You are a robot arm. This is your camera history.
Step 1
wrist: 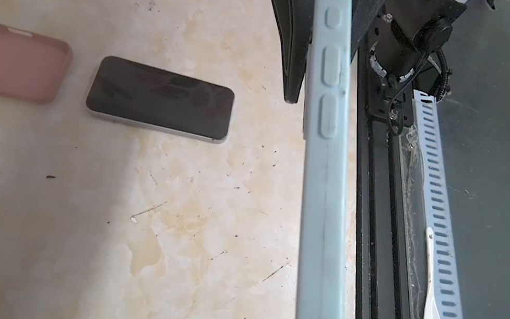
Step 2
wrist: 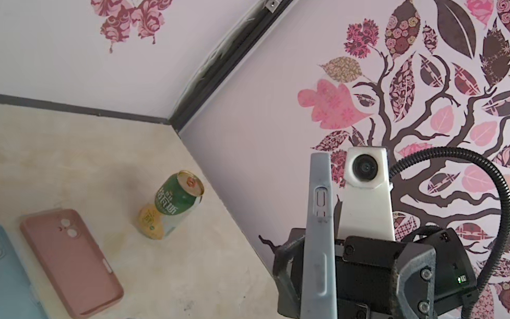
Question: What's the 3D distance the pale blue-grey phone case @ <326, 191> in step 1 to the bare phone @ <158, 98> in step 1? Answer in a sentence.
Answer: I'd say 364 mm.

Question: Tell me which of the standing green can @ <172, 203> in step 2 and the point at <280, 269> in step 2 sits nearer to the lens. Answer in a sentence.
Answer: The point at <280, 269> in step 2 is closer to the camera.

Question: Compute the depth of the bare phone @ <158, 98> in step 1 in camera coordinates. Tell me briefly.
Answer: Approximately 415 mm.

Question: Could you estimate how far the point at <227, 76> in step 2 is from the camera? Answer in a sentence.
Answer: That's 977 mm.

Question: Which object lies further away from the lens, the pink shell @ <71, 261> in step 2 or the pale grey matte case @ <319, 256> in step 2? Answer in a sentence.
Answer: The pink shell is farther.

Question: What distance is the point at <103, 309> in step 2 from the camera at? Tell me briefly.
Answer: 500 mm.

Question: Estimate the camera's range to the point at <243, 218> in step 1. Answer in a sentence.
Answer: That's 379 mm.

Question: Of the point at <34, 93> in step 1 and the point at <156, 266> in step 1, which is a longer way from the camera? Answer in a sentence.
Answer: The point at <34, 93> in step 1, it's more distant.

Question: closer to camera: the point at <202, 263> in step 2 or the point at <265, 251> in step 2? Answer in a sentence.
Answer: The point at <202, 263> in step 2 is the nearer one.

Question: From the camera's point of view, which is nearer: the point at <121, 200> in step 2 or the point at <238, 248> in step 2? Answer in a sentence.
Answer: The nearer one is the point at <121, 200> in step 2.

